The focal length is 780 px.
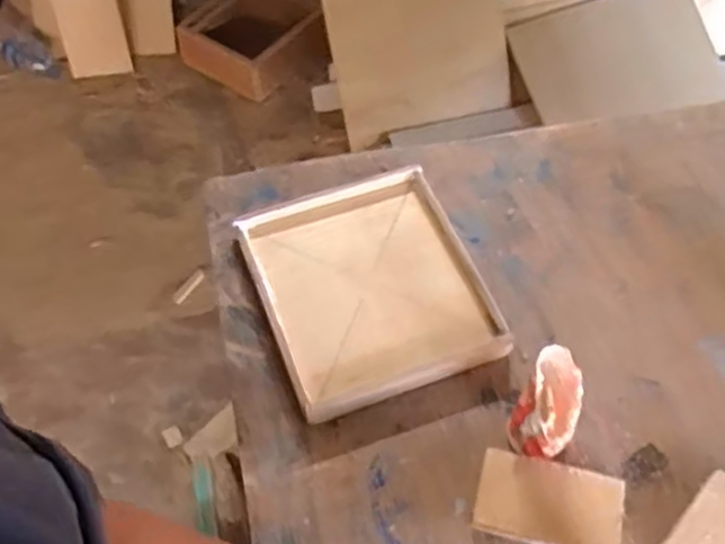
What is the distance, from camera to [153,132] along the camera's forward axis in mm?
1770

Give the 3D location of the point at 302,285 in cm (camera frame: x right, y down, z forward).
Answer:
(-4.6, 1.1, 60.4)

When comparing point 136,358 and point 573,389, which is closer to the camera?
point 573,389

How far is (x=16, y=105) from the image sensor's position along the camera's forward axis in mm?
1871

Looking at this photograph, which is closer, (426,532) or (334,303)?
(426,532)

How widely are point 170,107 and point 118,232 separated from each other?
334 mm

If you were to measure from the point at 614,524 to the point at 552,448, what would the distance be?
0.07m

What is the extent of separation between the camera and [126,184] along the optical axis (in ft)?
5.64

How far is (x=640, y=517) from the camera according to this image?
522 millimetres

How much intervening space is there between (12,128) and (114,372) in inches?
28.66

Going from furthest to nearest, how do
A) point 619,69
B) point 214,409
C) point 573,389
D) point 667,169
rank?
point 619,69
point 214,409
point 667,169
point 573,389

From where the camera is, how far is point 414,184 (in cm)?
65.6

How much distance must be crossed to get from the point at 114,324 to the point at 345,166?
0.98 metres

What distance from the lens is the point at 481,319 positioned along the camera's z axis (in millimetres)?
574

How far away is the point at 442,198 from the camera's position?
66.4cm

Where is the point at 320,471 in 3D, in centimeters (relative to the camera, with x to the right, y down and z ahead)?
(-2.9, 13.7, 53.4)

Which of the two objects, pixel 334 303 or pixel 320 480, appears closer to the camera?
pixel 320 480

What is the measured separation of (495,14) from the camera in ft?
5.74

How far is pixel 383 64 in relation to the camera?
182.2cm

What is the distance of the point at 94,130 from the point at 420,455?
149.3 cm

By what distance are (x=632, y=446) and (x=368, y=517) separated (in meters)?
0.20

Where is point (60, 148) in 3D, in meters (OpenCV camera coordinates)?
(-0.688, -0.281, 1.795)

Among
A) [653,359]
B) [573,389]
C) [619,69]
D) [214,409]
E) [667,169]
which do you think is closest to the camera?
[573,389]
